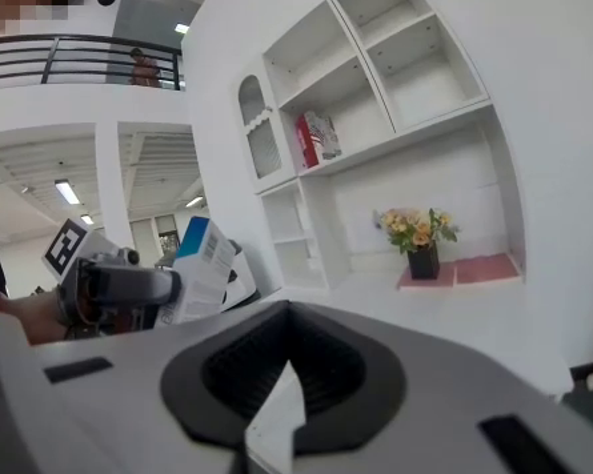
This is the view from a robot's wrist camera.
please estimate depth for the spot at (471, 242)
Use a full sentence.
In camera coordinates, the spot at (471, 242) has a depth of 63.7 centimeters.

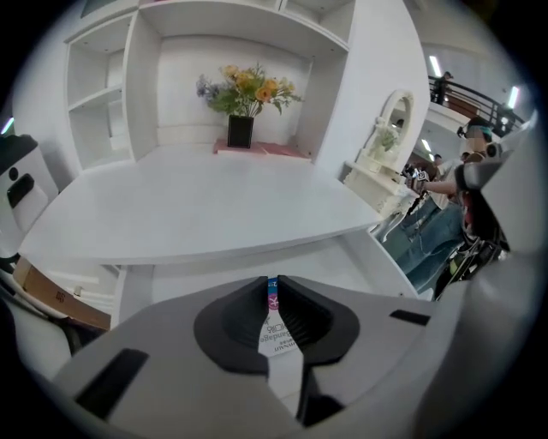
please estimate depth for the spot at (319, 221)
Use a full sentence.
In camera coordinates, the spot at (319, 221) has a depth of 23.9 centimeters.

